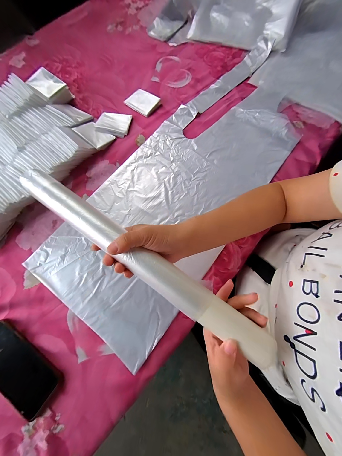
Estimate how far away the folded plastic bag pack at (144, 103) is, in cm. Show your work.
Edges: (131, 95), (155, 109)
Physical size ≈ 7.9 cm
Size in pixels = sqrt((155 - 131)^2 + (109 - 95)^2) = 28 px
Focal length ≈ 160 px
Distance = focal length * physical size / size in pixels = 160 * 7.9 / 28 = 45.1 cm
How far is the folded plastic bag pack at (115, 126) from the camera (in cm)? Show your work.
Edges: (97, 119), (129, 128)
Physical size ≈ 8.6 cm
Size in pixels = sqrt((129 - 97)^2 + (128 - 119)^2) = 33 px
Distance = focal length * physical size / size in pixels = 160 * 8.6 / 33 = 41.7 cm
